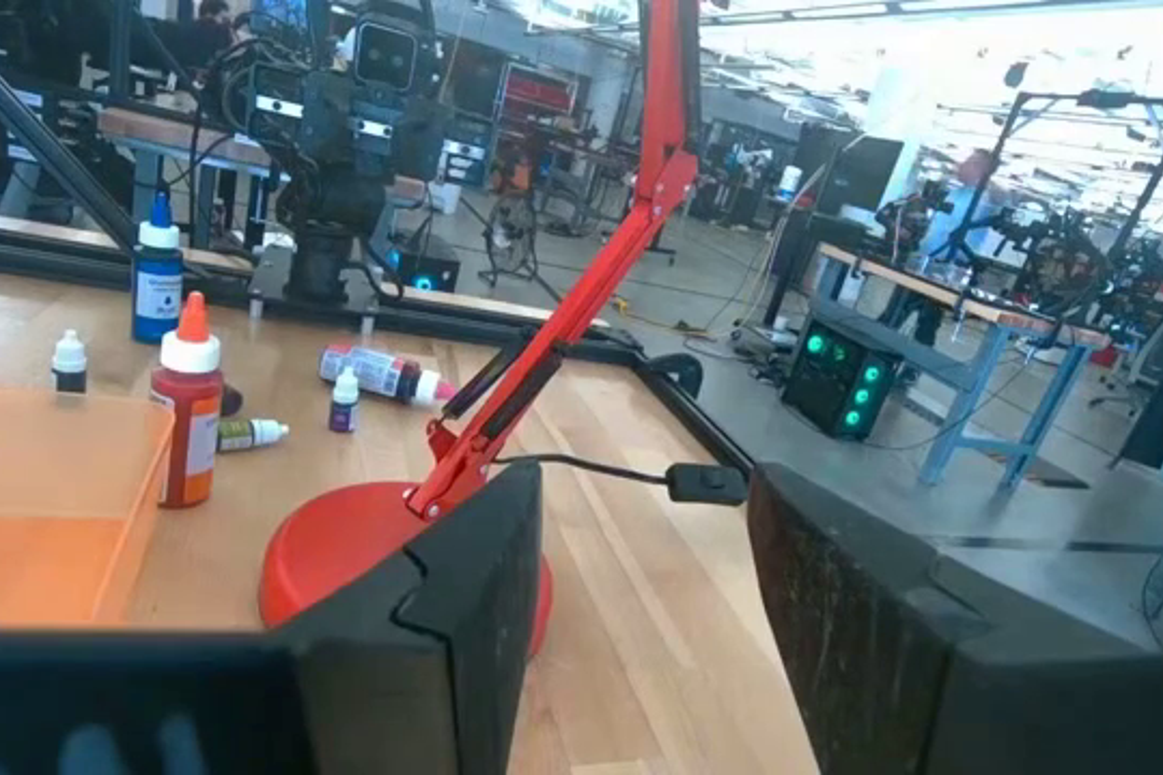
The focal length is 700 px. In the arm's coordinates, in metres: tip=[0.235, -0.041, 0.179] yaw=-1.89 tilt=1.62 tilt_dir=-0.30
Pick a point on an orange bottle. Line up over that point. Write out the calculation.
Orange bottle: pixel (190, 410)
Spot straight below the gripper: below the image
Error right in the image ≈ -0.189 m
Error up in the image ≈ 0.245 m
Image right, in the arm's axes = (cos(yaw), sin(yaw)) = (cos(-1.89), sin(-1.89)) = (-0.314, -0.949)
Image up, in the arm's axes = (-sin(yaw), cos(yaw)) = (0.949, -0.314)
Move = error right · image right + error up · image up = -0.189 · (-0.314, -0.949) + 0.245 · (0.949, -0.314) = (0.292, 0.102) m
New position = tip + move = (0.235, -0.041) + (0.292, 0.102) = (0.527, 0.061) m
Distance to move = √(0.292² + 0.102²) = 0.309 m
Lined up already (within 0.02 m)? 0.309 ≥ 0.02, so no
